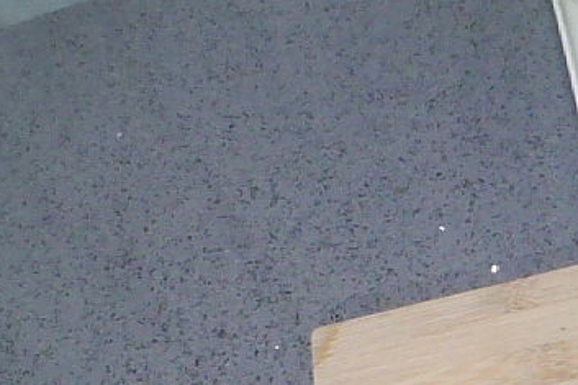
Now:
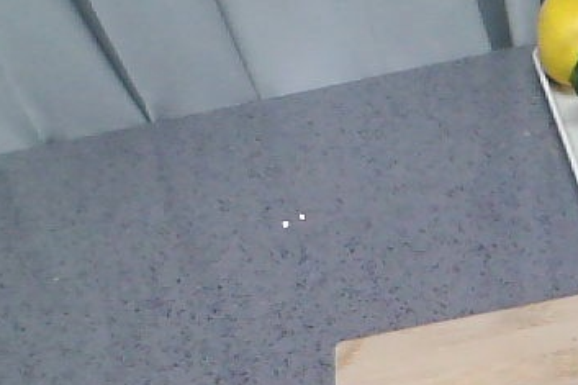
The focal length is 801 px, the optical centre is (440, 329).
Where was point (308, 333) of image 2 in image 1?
[285, 301]
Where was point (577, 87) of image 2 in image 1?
out of view
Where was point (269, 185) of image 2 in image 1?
[230, 93]
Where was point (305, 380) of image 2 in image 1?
[286, 363]
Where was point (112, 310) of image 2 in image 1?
[82, 268]
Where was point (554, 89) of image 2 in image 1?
out of view
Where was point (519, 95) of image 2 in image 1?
out of view
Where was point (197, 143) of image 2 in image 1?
[146, 28]
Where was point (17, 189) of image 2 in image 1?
out of view
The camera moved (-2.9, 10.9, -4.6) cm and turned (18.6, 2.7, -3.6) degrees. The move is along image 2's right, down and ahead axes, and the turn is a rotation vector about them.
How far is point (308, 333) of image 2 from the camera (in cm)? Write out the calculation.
Same point in image 1: (285, 301)
Lens distortion: small
Corrected for the turn = (285, 301) rotated by (-18.6, -2.7, 3.6) degrees = (232, 557)
Parallax in y = 557 − 333 = 224 px
Pixels from centre = 557 − 329 = 228 px
Depth = (focal length × move down − pixels from centre × move ahead) / parallax = (801 × 10.9 − 228 × (-4.6)) / 224 = (8730.9 − (-1048.8)) / 224 = 9779.7 / 224 = 43.7 cm
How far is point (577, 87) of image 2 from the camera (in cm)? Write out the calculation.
Same point in image 1: out of view, so can't triangulate
Estimated depth ≈ 50.7 cm
